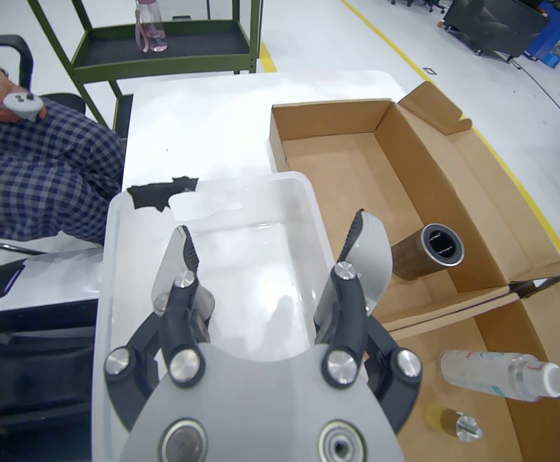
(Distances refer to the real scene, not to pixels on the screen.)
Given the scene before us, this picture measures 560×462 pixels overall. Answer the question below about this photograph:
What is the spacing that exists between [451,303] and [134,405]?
282mm

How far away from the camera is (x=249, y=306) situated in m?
0.25

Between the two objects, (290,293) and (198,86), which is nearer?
(290,293)

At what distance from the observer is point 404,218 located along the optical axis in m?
0.32

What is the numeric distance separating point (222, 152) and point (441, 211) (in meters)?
0.35

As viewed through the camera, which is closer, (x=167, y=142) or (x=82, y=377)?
(x=167, y=142)

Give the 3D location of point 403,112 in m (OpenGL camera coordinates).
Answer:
(0.219, 0.180, -0.332)

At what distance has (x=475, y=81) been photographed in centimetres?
192.2

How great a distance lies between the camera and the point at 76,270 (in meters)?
0.47

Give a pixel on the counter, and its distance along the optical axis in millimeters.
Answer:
[197,114], 394 millimeters

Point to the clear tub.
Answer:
[257,257]

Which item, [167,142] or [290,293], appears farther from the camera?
[167,142]

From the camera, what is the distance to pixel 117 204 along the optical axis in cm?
19.3

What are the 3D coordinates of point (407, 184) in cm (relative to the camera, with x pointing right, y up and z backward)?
(22.3, 6.0, -33.3)

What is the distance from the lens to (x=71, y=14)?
72.34 inches

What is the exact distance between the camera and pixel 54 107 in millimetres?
467

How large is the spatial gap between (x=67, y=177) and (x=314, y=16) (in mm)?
2945

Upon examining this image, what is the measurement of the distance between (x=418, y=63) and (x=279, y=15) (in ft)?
4.90

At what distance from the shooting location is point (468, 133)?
423 mm
